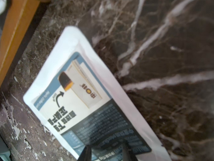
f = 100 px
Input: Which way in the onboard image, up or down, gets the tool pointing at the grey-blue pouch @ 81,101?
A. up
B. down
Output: A.
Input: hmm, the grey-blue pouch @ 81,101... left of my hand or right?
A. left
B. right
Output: A.
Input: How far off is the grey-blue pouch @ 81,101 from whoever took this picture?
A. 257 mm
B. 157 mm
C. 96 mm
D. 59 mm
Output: C.
